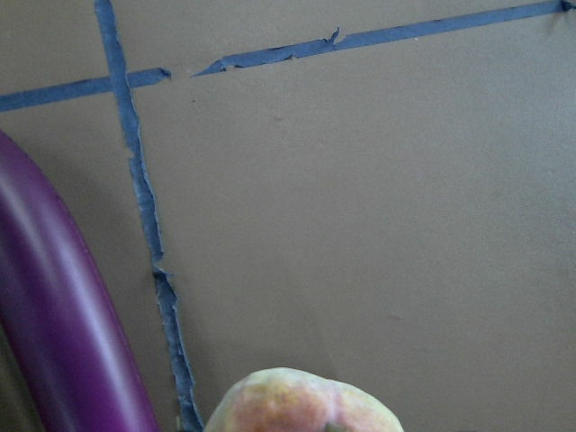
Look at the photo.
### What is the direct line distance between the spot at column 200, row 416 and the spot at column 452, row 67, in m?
around 0.247 meters

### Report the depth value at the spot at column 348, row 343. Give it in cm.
around 20.8 centimeters

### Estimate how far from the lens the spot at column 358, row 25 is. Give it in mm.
around 265 millimeters

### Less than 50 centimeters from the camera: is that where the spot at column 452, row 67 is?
yep

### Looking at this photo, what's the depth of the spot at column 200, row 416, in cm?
around 19.0 centimeters

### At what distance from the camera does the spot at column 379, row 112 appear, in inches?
around 9.8 inches

